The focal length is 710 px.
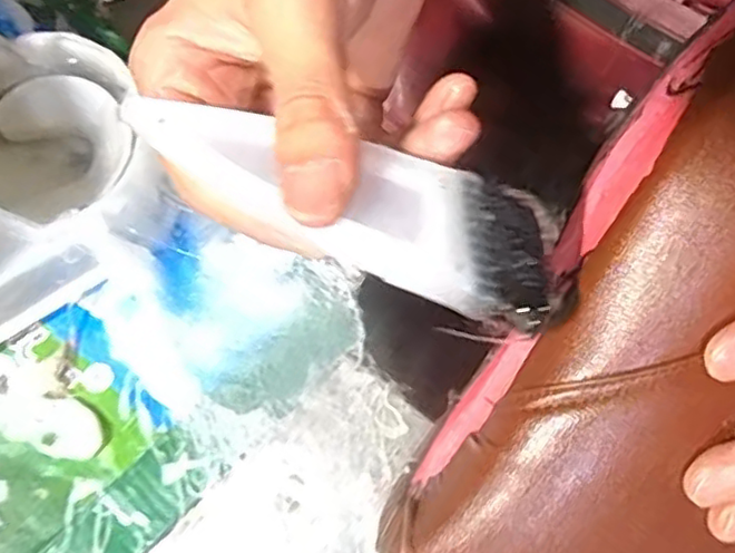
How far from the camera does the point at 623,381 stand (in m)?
0.21

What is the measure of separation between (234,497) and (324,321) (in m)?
0.08

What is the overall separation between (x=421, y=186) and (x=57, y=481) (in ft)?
0.68

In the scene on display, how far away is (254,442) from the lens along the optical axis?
0.30 meters

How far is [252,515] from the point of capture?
30.4 cm

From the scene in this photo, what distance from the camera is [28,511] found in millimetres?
298

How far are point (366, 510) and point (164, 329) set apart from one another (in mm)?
119

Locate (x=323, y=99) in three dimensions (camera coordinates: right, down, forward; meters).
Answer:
(-0.012, -0.049, 0.196)

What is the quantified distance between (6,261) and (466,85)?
19.3 cm

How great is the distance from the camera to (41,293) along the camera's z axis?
307 mm

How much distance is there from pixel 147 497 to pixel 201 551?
0.105 ft

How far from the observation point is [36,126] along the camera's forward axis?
0.31 meters

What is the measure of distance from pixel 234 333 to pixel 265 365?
2.0cm

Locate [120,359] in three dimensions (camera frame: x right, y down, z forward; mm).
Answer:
(-109, 37, 315)

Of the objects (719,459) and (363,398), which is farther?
(363,398)

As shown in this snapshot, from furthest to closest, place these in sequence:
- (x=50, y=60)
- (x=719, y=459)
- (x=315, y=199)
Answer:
(x=50, y=60) → (x=719, y=459) → (x=315, y=199)

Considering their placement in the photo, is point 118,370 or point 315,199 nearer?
point 315,199

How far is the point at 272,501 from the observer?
12.05 inches

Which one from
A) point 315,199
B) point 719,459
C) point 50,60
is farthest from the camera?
point 50,60

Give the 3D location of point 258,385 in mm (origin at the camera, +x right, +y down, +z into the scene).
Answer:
(-47, 47, 307)

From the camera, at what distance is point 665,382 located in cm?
21.4

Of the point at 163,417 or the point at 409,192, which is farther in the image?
the point at 163,417

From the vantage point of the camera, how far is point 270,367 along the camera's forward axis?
1.010 ft
